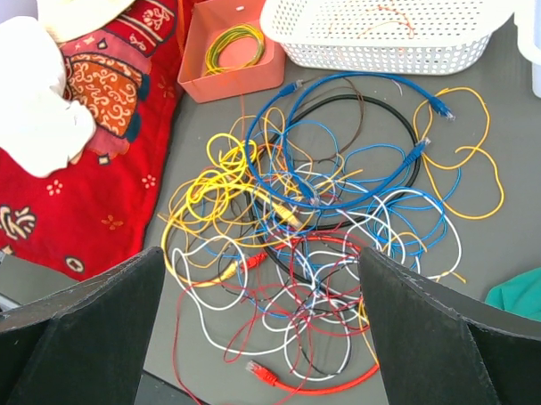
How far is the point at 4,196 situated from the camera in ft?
1.75

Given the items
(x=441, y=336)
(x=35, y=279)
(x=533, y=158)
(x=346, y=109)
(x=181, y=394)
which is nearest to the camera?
(x=441, y=336)

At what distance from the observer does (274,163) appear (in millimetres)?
543

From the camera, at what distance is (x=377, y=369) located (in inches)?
15.10

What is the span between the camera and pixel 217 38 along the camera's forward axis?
700 mm

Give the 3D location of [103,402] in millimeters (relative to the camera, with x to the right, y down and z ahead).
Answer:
(-45, 54, 92)

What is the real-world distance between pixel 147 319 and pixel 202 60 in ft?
2.17

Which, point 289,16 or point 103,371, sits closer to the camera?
point 103,371

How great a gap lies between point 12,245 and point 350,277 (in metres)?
0.54

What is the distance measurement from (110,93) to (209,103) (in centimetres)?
16.9

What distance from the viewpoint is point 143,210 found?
0.58m

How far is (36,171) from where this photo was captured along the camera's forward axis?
20.55 inches

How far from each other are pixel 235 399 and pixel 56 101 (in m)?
0.50

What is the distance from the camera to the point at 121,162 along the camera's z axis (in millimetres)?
575

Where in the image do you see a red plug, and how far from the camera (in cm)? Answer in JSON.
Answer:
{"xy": [262, 374], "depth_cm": 41.9}

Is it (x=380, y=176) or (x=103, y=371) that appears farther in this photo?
(x=380, y=176)

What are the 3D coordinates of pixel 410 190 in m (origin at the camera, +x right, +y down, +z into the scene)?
(0.179, -0.016, 0.445)

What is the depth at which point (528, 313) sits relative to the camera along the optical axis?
31.9cm
